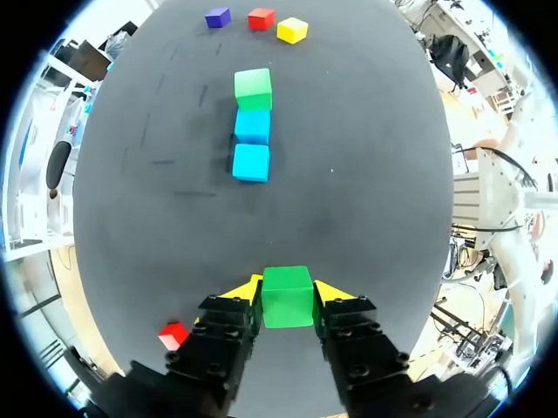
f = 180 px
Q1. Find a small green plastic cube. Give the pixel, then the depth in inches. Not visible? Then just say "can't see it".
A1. 288,300, 4 in

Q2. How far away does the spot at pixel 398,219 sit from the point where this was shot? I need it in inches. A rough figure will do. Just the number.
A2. 8

